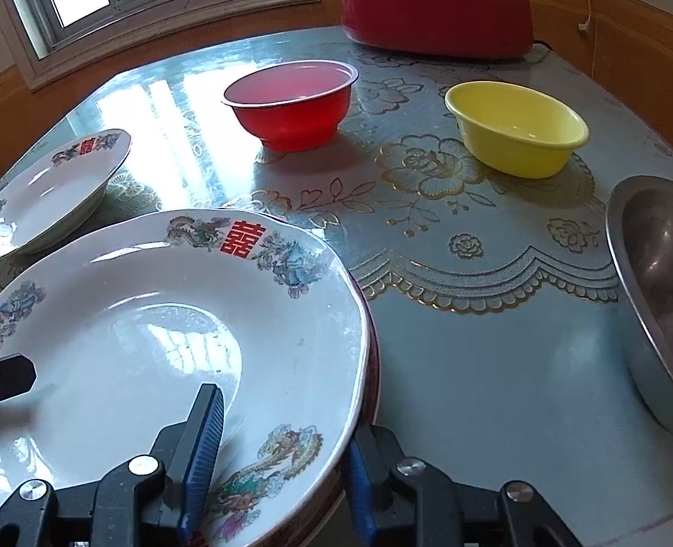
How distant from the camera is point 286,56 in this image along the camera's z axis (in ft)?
1.795

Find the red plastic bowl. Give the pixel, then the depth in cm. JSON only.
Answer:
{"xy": [292, 104], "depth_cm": 25.1}

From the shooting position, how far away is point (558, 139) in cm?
26.1

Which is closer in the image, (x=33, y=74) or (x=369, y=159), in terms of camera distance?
(x=369, y=159)

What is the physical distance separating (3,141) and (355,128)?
223.3 centimetres

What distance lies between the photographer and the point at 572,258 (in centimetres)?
20.3

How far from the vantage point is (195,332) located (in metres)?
0.166

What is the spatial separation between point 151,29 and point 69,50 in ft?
1.496

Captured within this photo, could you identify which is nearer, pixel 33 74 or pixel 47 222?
pixel 47 222

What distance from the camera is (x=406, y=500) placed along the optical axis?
0.072 metres

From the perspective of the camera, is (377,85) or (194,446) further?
(377,85)

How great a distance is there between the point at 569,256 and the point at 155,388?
0.244 m

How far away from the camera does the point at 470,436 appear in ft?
0.465

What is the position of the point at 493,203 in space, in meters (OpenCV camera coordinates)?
(0.110, -0.048, 0.241)

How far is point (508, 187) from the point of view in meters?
0.253

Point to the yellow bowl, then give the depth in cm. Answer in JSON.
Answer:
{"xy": [517, 128], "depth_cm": 29.4}

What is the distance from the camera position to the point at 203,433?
0.089 metres

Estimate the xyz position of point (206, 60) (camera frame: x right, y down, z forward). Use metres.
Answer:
(-0.238, -0.426, 0.621)

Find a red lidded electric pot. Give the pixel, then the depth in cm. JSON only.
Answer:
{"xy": [435, 10], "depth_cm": 41.3}

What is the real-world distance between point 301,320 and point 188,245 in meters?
0.079
